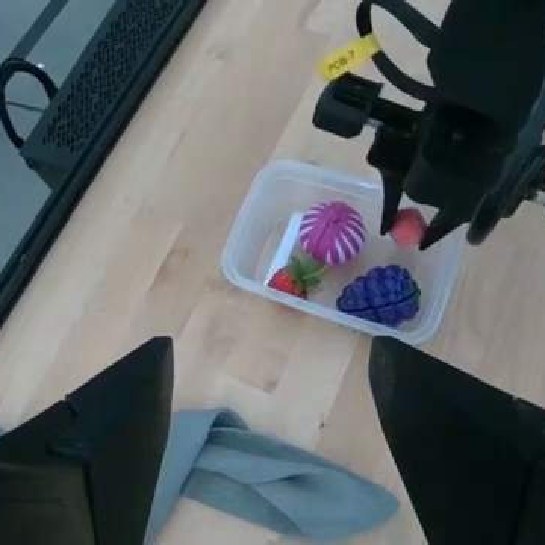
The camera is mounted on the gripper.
(1) Along the approach direction, how far must the gripper still advance to reach the small pink-red fruit @ (x=406, y=227)? Reply in plain English.
Solution: Only counting the approach direction, the small pink-red fruit @ (x=406, y=227) is forward of the fingertip plane by 0.258 m.
(2) From the wrist camera, does the small pink-red fruit @ (x=406, y=227) show up left or right of the gripper? Reply in plain English.
Solution: To center on the small pink-red fruit @ (x=406, y=227), the arm must translate right.
